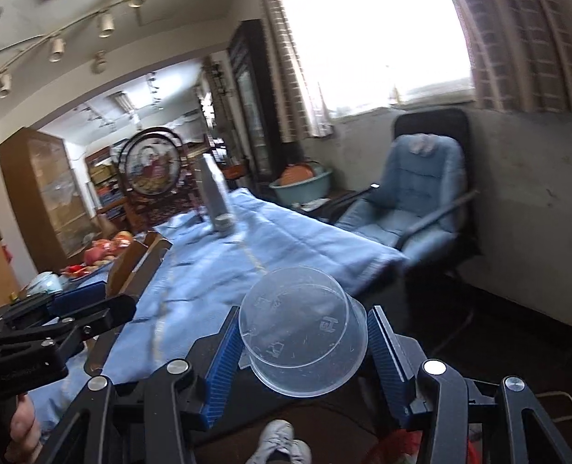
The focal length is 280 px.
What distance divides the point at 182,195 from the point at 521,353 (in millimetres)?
1396

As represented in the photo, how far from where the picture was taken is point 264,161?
2.326m

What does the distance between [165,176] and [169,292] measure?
0.595 m

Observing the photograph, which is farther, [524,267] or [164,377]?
[524,267]

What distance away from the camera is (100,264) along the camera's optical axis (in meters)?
0.762

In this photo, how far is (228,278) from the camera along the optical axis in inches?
16.30

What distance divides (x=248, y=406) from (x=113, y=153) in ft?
16.974

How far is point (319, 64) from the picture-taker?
141.7cm

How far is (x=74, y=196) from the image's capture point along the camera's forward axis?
2899mm

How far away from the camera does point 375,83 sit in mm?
1141

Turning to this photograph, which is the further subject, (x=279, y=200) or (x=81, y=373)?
(x=279, y=200)

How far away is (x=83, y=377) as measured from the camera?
9.49 inches

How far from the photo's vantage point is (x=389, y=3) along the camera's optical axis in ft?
2.628

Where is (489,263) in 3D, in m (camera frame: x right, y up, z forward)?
(0.826, -0.125, 0.944)

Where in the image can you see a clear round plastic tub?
[302,333]

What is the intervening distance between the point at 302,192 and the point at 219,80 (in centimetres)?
187.1

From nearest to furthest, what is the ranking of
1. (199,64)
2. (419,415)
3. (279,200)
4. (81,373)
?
(419,415)
(81,373)
(279,200)
(199,64)

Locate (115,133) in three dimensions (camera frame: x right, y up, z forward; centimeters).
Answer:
(-297.0, 169.5, 408.2)
